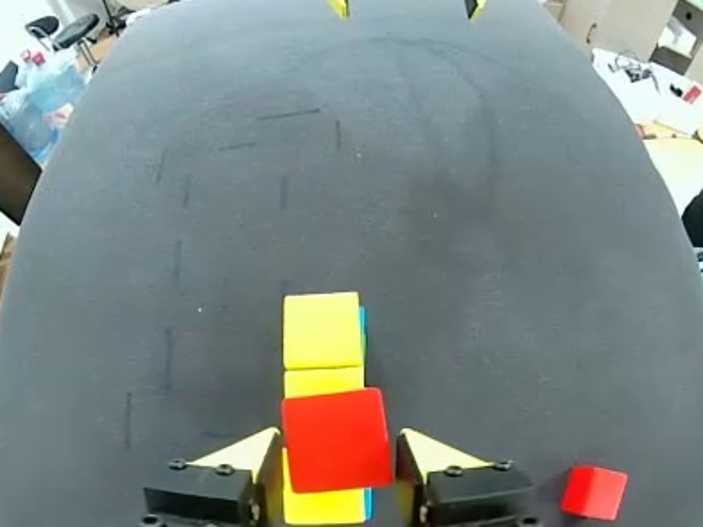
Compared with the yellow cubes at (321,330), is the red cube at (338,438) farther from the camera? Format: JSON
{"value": false}
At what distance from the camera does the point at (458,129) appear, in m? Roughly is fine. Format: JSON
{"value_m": 0.31}
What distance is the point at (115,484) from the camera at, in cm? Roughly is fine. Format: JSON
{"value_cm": 19}
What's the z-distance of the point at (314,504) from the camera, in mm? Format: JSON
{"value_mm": 117}
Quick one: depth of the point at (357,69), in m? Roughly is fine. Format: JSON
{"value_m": 0.36}
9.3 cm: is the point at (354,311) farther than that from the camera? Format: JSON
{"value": true}
